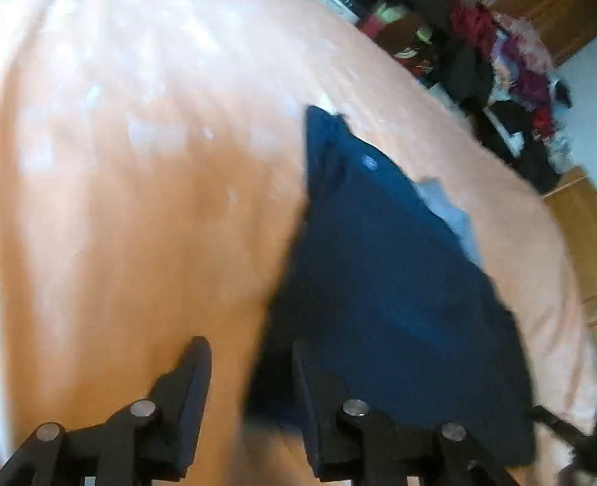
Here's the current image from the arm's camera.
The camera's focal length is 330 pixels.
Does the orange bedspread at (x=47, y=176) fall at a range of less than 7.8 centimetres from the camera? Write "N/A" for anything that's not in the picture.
no
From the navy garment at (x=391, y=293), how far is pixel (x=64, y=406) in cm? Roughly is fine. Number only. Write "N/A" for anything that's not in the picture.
22
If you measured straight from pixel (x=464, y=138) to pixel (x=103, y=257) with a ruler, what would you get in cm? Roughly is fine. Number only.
123
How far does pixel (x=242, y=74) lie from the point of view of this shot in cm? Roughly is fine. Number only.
27
